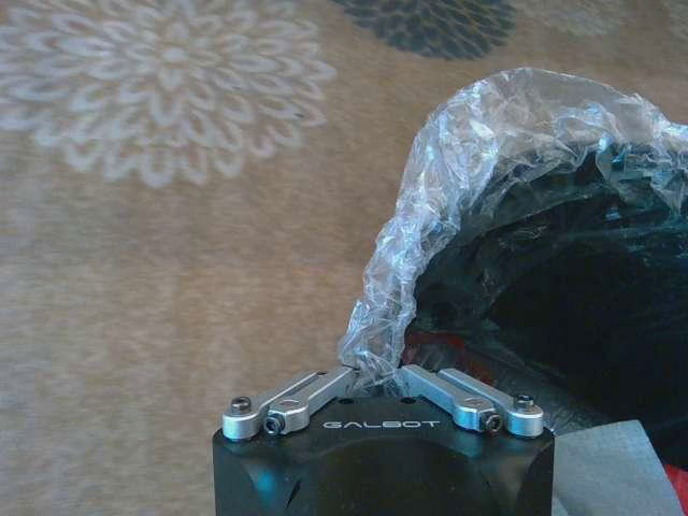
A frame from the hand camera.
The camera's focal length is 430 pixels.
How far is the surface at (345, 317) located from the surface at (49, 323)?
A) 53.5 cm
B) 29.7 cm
B)

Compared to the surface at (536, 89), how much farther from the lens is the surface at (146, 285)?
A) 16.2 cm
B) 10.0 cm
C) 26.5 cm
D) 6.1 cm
C)

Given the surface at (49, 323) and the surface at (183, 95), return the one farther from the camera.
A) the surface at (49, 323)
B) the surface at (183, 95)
B)

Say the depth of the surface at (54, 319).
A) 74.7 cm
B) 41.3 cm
B)

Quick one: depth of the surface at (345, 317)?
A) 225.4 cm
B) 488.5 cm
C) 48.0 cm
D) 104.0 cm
C)

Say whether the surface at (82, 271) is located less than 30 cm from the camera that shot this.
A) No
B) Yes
A)

